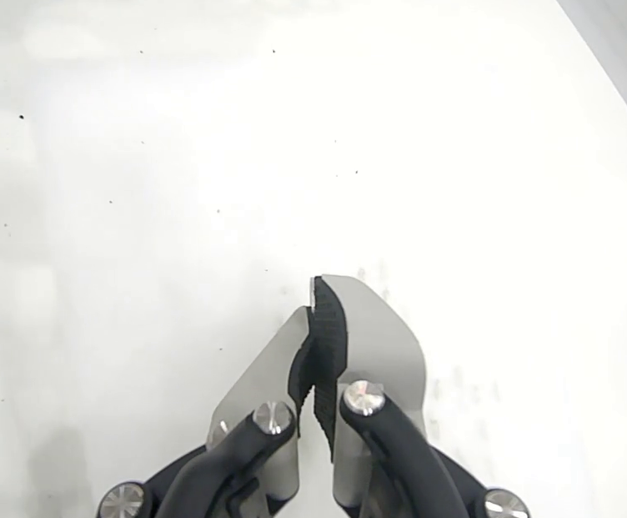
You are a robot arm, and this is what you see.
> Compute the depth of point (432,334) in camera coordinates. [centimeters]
19.1
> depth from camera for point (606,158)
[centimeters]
28.5
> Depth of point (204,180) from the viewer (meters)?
0.193
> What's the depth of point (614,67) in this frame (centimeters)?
171.0
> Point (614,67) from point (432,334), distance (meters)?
2.103
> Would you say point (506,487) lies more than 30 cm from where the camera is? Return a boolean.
False
